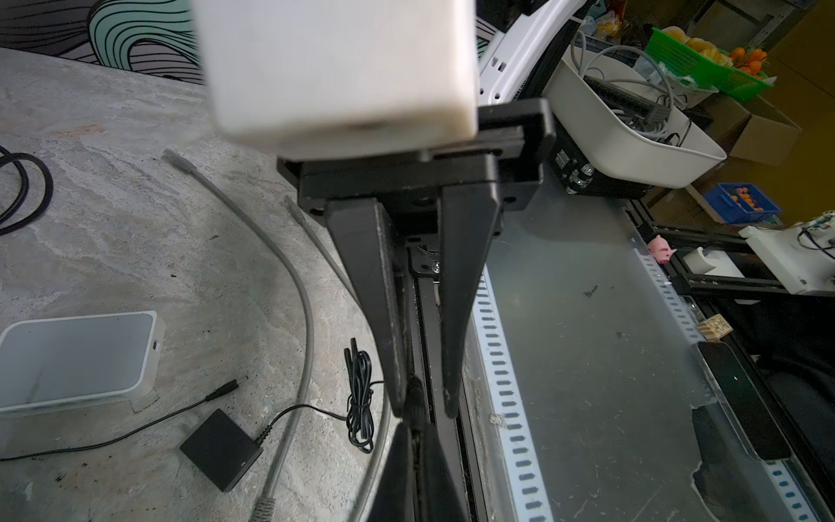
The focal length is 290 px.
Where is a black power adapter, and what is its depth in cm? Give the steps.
Pixel: (222, 450)
Endpoints: (199, 427), (245, 472)
Size in the image = sqrt((245 - 199)^2 + (472 - 427)^2) = 64 px
True size: about 5.1 cm
Distance from the camera = focal length * true size / size in the image = 290 * 5.1 / 64 = 23.1 cm
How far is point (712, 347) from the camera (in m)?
0.450
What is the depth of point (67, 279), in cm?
29.3
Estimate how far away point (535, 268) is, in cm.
46.1
